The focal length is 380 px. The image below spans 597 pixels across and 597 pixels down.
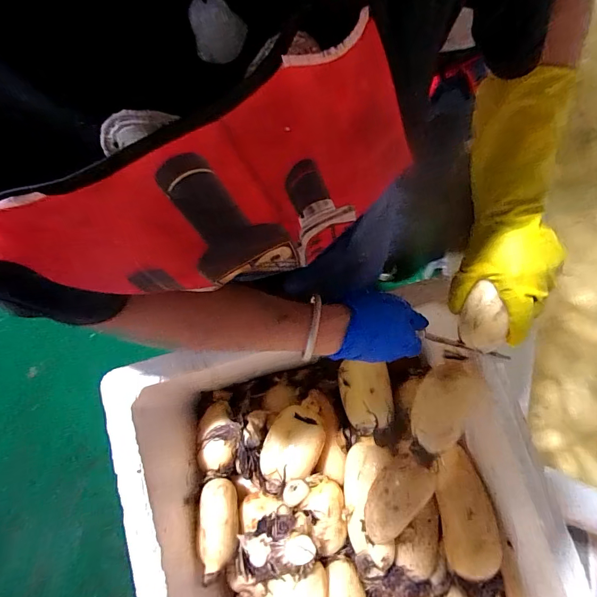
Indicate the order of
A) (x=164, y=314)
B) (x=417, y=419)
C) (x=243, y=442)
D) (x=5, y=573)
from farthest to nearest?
1. (x=5, y=573)
2. (x=243, y=442)
3. (x=417, y=419)
4. (x=164, y=314)

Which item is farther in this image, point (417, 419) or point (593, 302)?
point (593, 302)

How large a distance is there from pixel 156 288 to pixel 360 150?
0.150 m

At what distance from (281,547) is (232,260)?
1.307 ft

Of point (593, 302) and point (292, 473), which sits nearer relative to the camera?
point (292, 473)

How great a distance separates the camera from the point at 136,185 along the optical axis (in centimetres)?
18.9

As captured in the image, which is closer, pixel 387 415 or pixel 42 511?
pixel 387 415

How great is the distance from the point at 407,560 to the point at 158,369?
0.423 m

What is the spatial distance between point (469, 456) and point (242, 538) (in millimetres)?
320

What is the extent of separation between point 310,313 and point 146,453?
25.8cm

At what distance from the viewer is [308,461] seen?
20.43 inches

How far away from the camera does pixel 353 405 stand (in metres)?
0.553

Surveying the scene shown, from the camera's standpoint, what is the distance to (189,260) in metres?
0.235

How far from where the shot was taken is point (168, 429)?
51.3cm

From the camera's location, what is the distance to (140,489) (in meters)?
0.399

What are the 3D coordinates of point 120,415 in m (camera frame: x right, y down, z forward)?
(-0.195, 0.130, 0.422)

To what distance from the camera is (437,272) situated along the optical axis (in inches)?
46.30

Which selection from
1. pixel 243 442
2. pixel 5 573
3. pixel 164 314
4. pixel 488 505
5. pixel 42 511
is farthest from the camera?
pixel 42 511

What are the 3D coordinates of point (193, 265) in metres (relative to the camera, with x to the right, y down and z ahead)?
(-0.063, -0.019, 0.239)

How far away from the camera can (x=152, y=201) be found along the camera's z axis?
0.197 metres

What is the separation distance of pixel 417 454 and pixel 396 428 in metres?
0.135

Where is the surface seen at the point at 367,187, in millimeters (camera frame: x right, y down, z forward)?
(47, -74, 261)

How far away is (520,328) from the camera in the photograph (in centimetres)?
36.2
